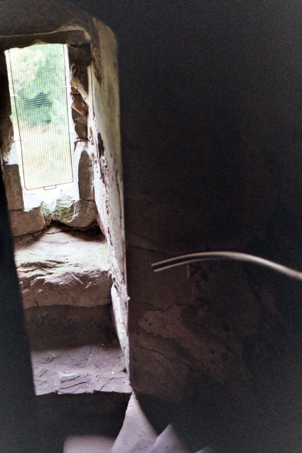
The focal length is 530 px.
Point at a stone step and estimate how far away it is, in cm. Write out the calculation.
Position in the image: (80, 370)
Edges: (32, 371), (125, 370)
Apparent span = sqrt((125 - 32)**2 + (371 - 370)**2) = 93 px
Actual span ~ 42.4 cm
Distance = focal length * actual span / apparent span = 530 * 42.4 / 93 = 241.6 cm
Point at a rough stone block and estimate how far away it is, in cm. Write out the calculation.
Position in the image: (64, 272)
Edges: (16, 265), (111, 277)
Apparent span = sqrt((111 - 16)**2 + (277 - 265)**2) = 96 px
Actual span ~ 45.6 cm
Distance = focal length * actual span / apparent span = 530 * 45.6 / 96 = 251.8 cm
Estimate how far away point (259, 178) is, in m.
1.812
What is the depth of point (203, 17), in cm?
168.2
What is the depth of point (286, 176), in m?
1.801
